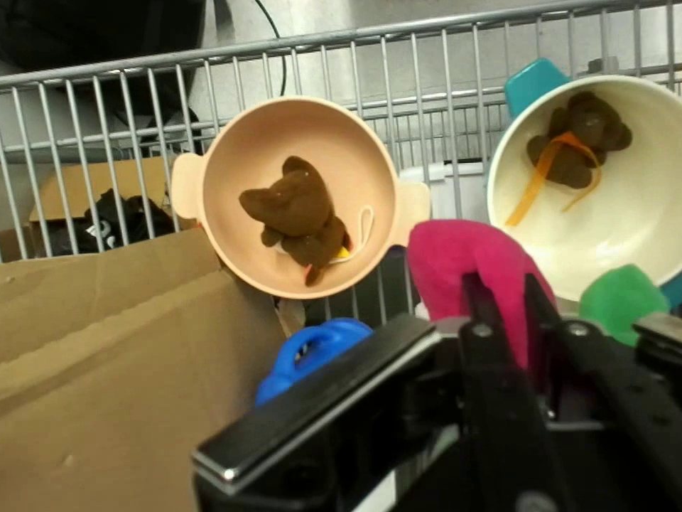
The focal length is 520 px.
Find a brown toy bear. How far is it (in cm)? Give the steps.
Location: (289, 205)
Endpoints: (273, 184), (330, 260)
Apparent span = sqrt((330 - 273)^2 + (260 - 184)^2) = 95 px
True span: about 5.8 cm
Distance = focal length * true span / apparent span = 520 * 5.8 / 95 = 31.7 cm
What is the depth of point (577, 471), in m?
0.085
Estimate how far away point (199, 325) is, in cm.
27.4
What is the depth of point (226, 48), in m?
0.337
